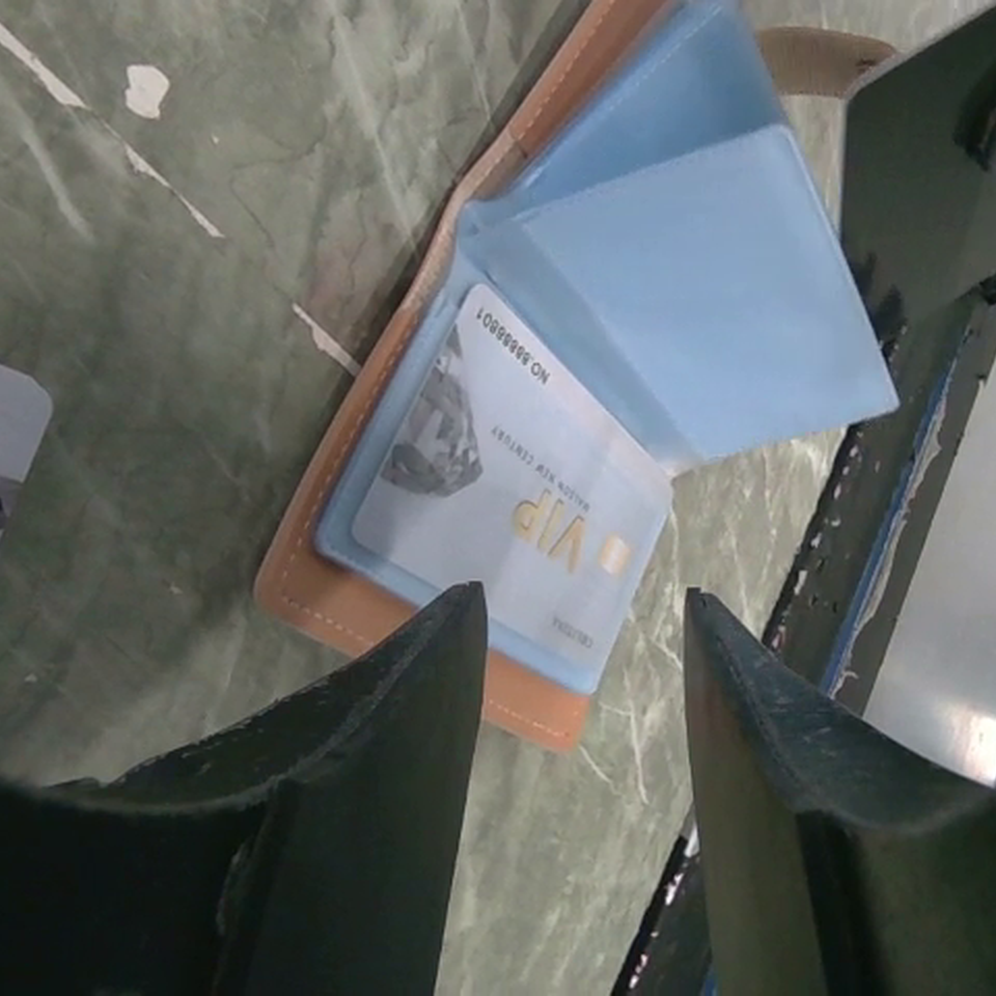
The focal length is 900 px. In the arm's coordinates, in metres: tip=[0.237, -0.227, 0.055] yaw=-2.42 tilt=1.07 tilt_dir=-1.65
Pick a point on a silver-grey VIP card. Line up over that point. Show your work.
Silver-grey VIP card: at (515, 488)
Where the gripper would land: (430, 566)
Error right in the picture ≈ 0.023 m
Error up in the picture ≈ 0.011 m
Picture right, in the arm's axes = (cos(yaw), sin(yaw)) = (cos(-2.42), sin(-2.42)) = (-0.751, -0.661)
Picture up, in the arm's axes = (-sin(yaw), cos(yaw)) = (0.661, -0.751)
Move = error right × picture right + error up × picture up = 0.023 × (-0.751, -0.661) + 0.011 × (0.661, -0.751) = (-0.010, -0.023) m
New position = tip + move = (0.237, -0.227) + (-0.010, -0.023) = (0.227, -0.250) m
Length of the move = √((-0.010)² + (-0.023)²) = 0.025 m
Already lined up (within 0.02 m)? 0.025 ≥ 0.02, so no
